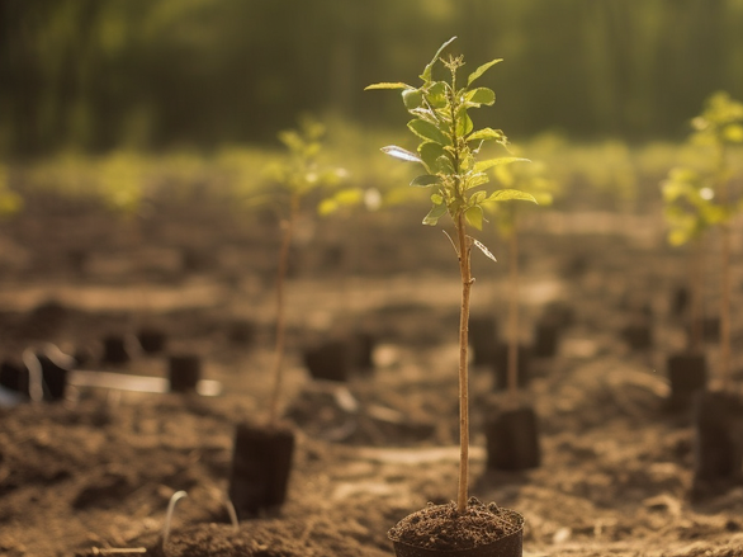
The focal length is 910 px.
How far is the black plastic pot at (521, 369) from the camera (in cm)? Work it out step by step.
Opposite edges: (502, 342), (502, 390)
Physical span ≈ 36.4 cm
Span in pixels = 390 - 342 = 48 px
Distance from the camera = focal length · physical span / span in pixels = 910 · 36.4 / 48 = 690.1 cm
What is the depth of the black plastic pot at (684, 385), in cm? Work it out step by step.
Opposite edges: (686, 350), (685, 410)
Physical span ≈ 39.7 cm
Span in pixels = √((686 - 685)² + (410 - 350)²) = 60 px
Distance from the camera = focal length · physical span / span in pixels = 910 · 39.7 / 60 = 602.1 cm
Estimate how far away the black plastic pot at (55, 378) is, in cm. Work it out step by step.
Opposite edges: (44, 355), (51, 402)
Physical span ≈ 33.1 cm
Span in pixels = √((51 - 44)² + (402 - 355)²) = 48 px
Distance from the camera = focal length · physical span / span in pixels = 910 · 33.1 / 48 = 627.5 cm
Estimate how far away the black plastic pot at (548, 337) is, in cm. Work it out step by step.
Opposite edges: (546, 321), (546, 358)
Physical span ≈ 31.3 cm
Span in pixels = 358 - 321 = 37 px
Distance from the camera = focal length · physical span / span in pixels = 910 · 31.3 / 37 = 769.8 cm
